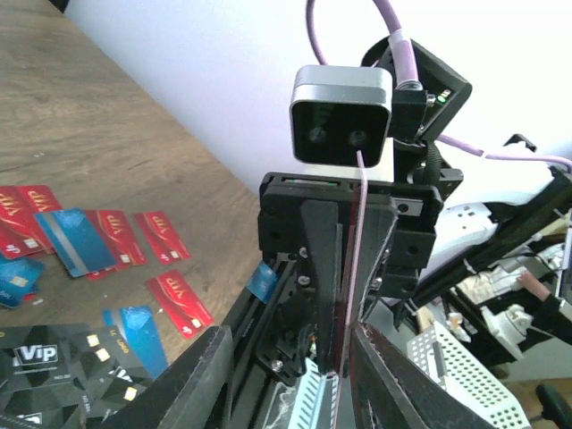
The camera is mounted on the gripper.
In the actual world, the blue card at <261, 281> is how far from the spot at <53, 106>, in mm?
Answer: Around 412 mm, point to point.
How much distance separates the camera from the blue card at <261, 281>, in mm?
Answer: I'd estimate 595 mm.
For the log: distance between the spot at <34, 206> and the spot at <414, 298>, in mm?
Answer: roughly 726 mm
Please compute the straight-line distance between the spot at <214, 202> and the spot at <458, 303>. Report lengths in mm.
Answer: roughly 977 mm
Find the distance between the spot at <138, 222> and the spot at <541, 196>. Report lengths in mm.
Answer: Roughly 522 mm in a straight line.
